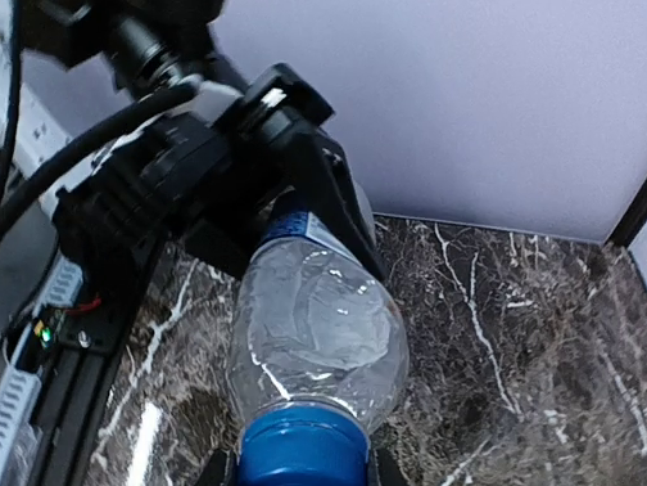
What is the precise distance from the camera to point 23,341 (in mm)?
401

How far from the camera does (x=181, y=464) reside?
1.149 ft

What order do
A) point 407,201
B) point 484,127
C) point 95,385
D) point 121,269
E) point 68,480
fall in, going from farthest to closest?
point 407,201, point 484,127, point 121,269, point 95,385, point 68,480

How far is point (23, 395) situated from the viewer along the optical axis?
369 millimetres

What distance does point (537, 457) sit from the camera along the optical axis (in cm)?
37.0

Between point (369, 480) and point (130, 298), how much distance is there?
0.450m

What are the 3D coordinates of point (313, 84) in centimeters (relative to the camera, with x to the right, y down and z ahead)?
(-1.0, -19.1, 50.9)

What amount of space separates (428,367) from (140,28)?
0.400 m

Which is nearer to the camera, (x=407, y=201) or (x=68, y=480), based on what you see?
(x=68, y=480)

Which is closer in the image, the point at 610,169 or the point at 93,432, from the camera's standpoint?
the point at 93,432

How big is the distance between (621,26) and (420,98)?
293 mm

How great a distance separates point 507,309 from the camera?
1.636 ft

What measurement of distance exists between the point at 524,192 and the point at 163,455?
0.590 metres

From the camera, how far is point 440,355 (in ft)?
1.478

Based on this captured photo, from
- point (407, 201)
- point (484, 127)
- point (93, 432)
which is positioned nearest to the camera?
point (93, 432)

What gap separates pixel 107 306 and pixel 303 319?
399 millimetres

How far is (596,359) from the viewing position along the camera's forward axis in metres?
0.450

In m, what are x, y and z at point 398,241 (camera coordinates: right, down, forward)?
(0.097, -0.003, 0.566)

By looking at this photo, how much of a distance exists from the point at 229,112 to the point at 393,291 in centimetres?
36.5

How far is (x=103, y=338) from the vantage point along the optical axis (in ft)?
1.389

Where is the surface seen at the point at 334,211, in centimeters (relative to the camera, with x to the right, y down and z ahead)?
(0.5, -1.3, 18.3)

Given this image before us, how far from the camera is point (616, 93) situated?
0.491m

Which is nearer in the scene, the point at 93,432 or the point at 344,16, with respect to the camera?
the point at 93,432
